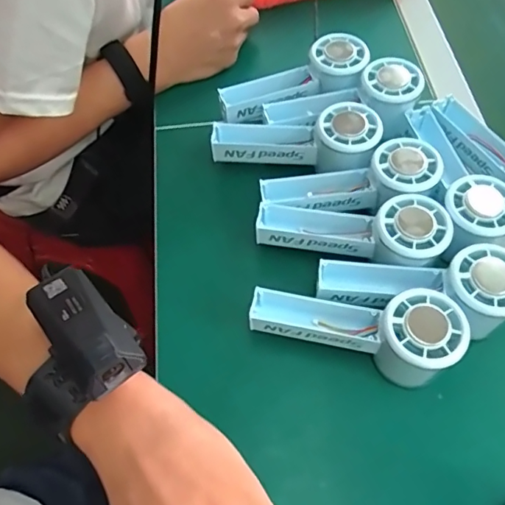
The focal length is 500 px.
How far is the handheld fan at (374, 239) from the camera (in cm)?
41.0
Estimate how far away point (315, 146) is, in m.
0.434
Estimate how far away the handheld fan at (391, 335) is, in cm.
37.3
